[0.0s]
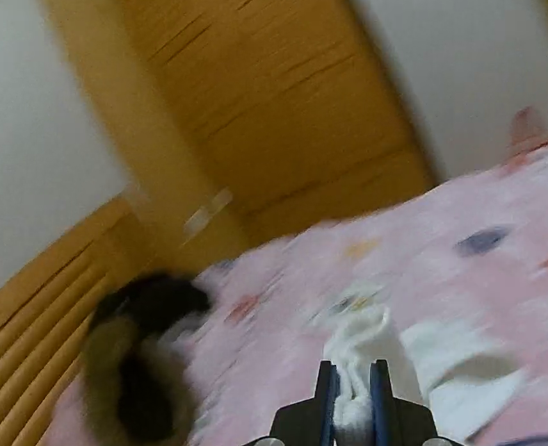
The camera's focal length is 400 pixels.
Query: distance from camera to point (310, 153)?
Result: 1975 mm.
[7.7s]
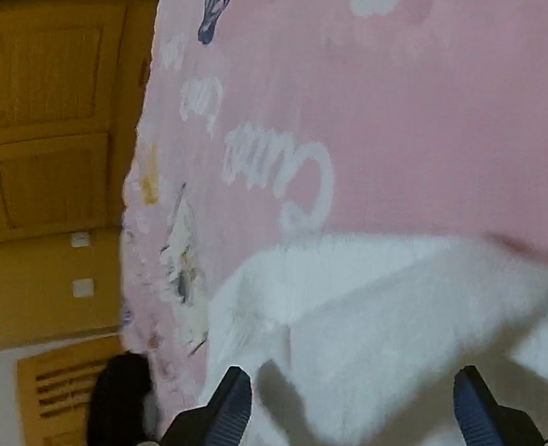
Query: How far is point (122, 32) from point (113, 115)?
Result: 338 mm.
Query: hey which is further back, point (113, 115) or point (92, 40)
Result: Point (113, 115).
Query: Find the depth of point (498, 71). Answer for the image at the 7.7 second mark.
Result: 99 mm.
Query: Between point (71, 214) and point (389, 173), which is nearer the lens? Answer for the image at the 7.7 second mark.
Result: Point (389, 173).
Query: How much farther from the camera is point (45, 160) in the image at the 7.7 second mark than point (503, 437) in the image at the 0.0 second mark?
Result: 1050 mm.
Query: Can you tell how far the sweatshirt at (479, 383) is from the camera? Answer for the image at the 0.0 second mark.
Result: 480 mm.
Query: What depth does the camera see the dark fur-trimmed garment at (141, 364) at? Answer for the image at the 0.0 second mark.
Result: 928 mm.
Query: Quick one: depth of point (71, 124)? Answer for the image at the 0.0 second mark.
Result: 1610 mm.
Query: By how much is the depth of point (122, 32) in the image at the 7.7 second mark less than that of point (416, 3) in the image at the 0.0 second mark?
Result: 340 mm.
